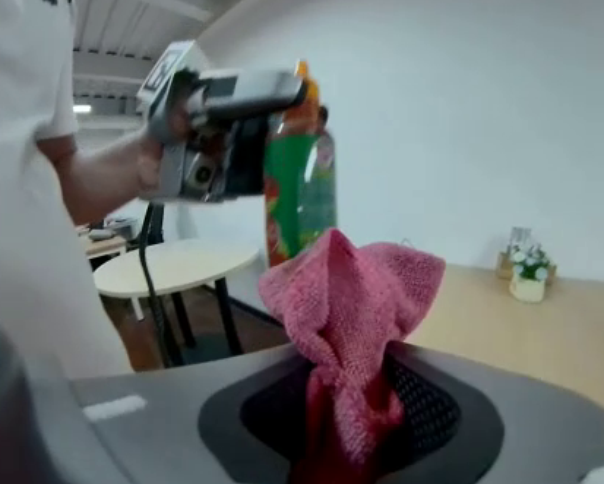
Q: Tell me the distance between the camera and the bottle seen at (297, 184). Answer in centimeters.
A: ~13.8 centimetres
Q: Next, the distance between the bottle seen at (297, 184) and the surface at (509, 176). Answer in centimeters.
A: ~96.1 centimetres
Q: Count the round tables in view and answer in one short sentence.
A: There is one round table.
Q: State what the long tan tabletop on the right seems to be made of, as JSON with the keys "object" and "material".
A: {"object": "long tan tabletop", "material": "wood or wood-look laminate"}
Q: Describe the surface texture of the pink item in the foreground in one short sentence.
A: It has a fuzzy, nubby texture like terry cloth.
